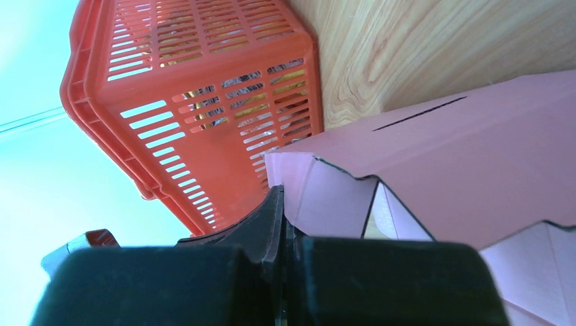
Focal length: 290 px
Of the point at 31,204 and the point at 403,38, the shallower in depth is the point at 403,38.
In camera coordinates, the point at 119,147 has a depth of twenty-nine centimetres.
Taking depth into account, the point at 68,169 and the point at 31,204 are thirteen centimetres apart.
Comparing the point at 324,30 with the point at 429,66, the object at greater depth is the point at 324,30.
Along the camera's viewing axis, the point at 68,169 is eighty-one centimetres out.
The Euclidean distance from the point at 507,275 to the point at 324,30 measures twenty-four centimetres.
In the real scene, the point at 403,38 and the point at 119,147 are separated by twenty-seven centimetres, point to point.
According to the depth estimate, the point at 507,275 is fourteen centimetres from the camera.
